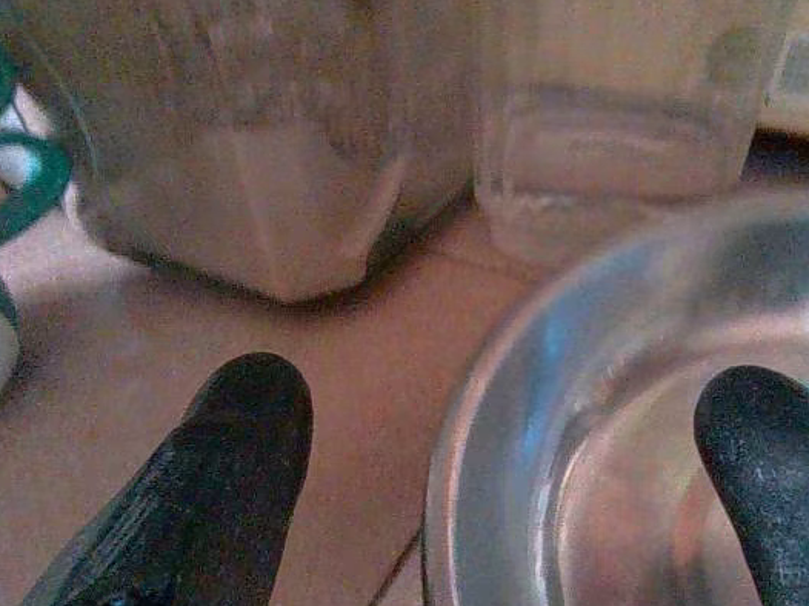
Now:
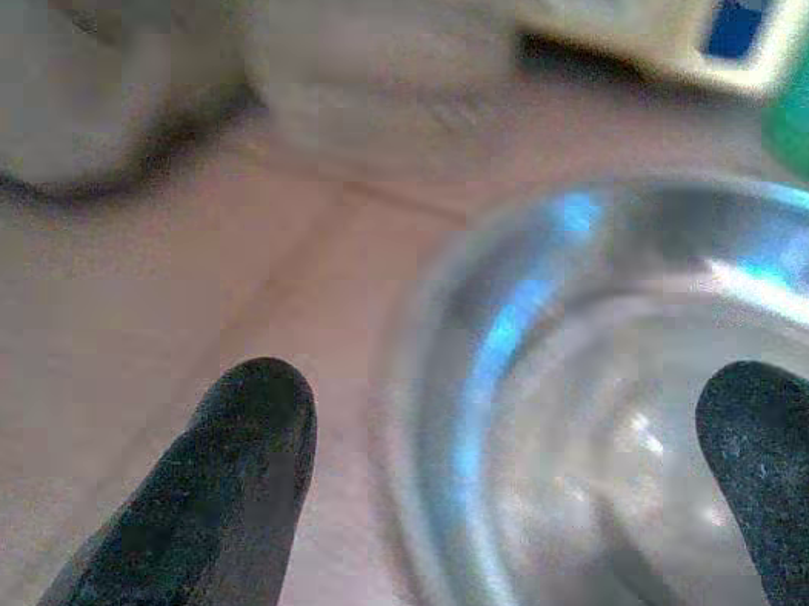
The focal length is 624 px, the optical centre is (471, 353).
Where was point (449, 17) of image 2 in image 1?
[693, 119]
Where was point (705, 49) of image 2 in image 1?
out of view
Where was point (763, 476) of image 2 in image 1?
on the gripper
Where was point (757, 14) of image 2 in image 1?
out of view
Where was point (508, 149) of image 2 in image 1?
hidden
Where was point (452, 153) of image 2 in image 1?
hidden
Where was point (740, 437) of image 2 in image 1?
on the gripper
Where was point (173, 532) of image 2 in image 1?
on the gripper
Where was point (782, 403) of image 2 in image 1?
on the gripper
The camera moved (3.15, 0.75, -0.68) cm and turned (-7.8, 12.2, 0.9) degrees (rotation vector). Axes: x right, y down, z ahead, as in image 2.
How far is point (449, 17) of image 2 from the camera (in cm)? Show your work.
In image 1: (693, 119)
Lens distortion: small
With the camera's turn undone = (693, 119) rotated by (7.8, -12.2, -0.9) degrees = (556, 29)
Shift in x = 556 − 449 = 107 px
Pixels from centre = 556 − 471 = 85 px
Depth = (focal length × move right − pixels from centre × move ahead) ÷ shift = (624 × 3.15 − 85 × (-0.68)) ÷ 107 = (1965.6 − (-57.8)) ÷ 107 = 2023.4 ÷ 107 = 18.9 cm
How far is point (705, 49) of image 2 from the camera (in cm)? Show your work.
In image 1: out of view, so can't triangulate
Depth by eye ≈ 20.8 cm
